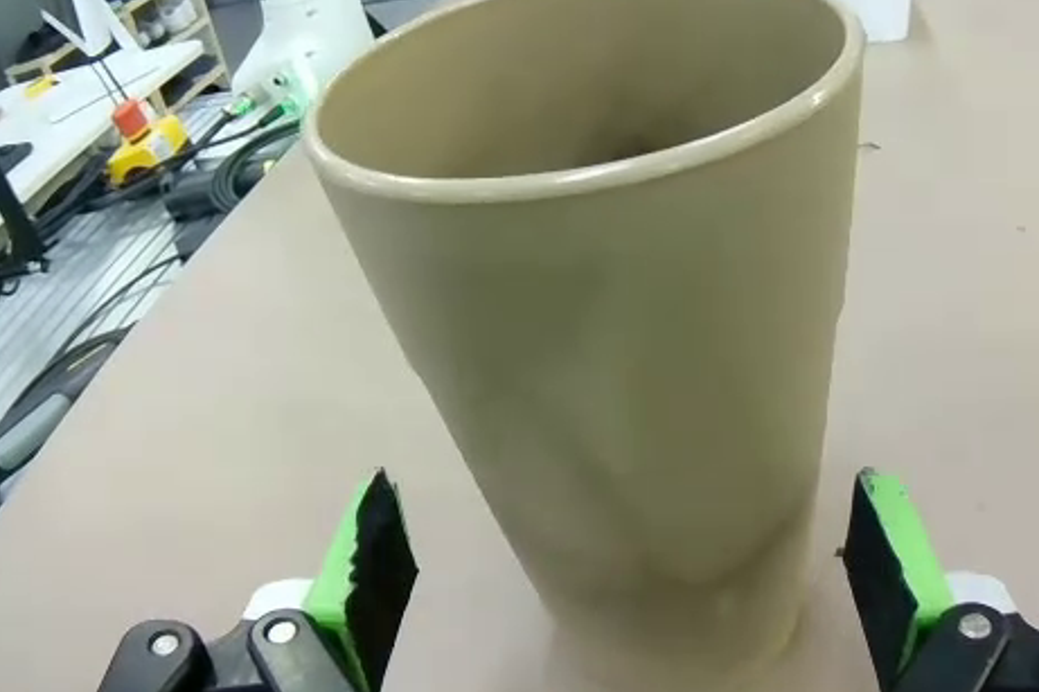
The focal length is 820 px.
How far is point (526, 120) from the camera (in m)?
0.165
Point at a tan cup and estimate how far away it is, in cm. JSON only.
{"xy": [589, 174], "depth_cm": 8.7}
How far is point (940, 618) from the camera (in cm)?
9.0
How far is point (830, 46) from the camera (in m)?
0.124
